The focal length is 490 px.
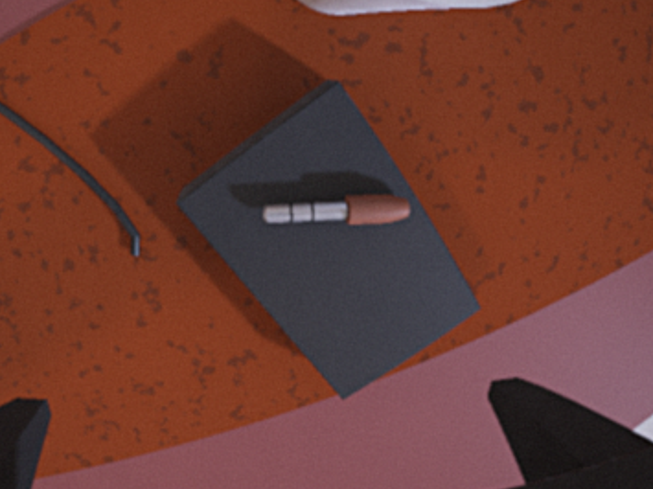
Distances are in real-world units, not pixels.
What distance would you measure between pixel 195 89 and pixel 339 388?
139 mm

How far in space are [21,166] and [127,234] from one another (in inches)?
2.20

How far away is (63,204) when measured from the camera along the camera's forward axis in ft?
0.613

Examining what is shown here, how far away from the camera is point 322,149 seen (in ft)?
0.571

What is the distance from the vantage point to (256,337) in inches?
8.77

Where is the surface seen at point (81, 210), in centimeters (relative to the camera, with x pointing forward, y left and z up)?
(18.9, 10.2, 1.5)

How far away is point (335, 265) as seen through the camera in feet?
0.624

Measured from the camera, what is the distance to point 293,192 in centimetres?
17.8

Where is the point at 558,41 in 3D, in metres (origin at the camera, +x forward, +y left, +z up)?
(0.198, -0.110, 0.091)

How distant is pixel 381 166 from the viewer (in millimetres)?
180

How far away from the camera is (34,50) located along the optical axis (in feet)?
0.535

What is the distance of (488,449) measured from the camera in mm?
279

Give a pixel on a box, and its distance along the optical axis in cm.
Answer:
(330, 265), 19.0 cm

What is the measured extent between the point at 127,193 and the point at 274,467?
0.557 feet

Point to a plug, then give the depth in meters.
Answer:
[346,208], 0.175 meters
